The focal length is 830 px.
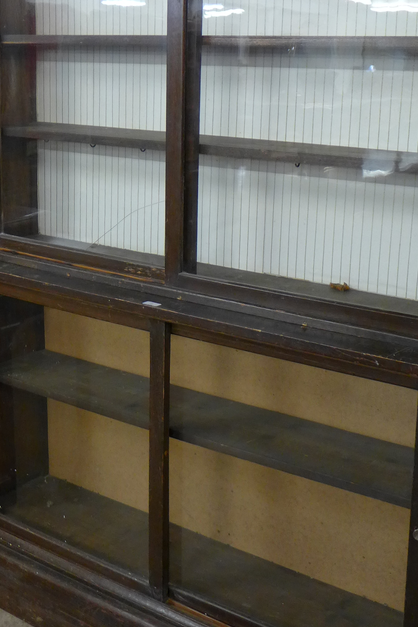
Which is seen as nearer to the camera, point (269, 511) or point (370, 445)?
point (370, 445)

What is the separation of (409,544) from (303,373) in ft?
1.28

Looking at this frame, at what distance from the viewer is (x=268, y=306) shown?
168cm

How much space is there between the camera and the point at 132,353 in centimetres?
201

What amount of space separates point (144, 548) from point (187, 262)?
2.41 ft

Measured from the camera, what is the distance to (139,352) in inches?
78.2

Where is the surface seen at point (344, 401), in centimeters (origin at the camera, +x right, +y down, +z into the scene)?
(28, 18, 171)

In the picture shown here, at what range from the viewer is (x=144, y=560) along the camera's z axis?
2045mm

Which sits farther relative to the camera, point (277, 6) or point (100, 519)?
point (100, 519)

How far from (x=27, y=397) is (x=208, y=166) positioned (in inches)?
34.5

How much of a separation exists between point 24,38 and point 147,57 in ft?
1.03

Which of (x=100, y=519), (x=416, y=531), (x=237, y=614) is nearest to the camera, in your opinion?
(x=416, y=531)

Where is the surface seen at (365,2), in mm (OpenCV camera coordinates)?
(313, -622, 1612)

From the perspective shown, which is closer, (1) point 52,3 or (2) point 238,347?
(2) point 238,347

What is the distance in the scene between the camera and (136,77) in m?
2.01

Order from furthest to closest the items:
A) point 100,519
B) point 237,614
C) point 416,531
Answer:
point 100,519 → point 237,614 → point 416,531

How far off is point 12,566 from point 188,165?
117 centimetres

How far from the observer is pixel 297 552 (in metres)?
1.99

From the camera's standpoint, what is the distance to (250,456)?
1851 mm

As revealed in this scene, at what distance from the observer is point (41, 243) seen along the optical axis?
6.77ft

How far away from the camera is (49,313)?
2.11 m

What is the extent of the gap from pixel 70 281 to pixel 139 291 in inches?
7.8

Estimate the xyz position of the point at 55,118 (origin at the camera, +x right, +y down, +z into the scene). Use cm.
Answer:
(-40, -51, 213)
